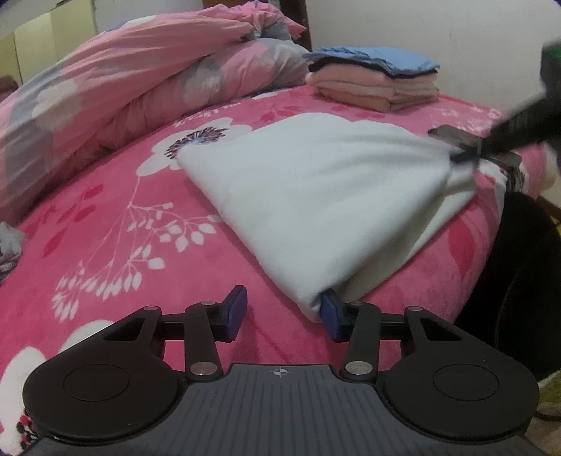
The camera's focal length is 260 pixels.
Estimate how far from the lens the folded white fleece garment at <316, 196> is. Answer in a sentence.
The distance between the lens and the folded white fleece garment at <316, 196> is 18.6 cm.
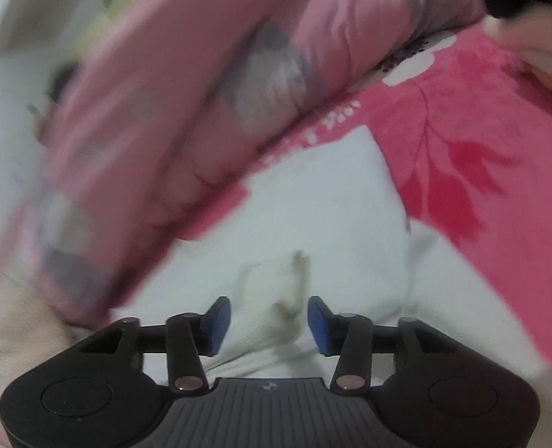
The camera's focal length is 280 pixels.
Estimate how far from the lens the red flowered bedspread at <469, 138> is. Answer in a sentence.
The distance between the lens and the red flowered bedspread at <469, 138> is 18.6 cm.
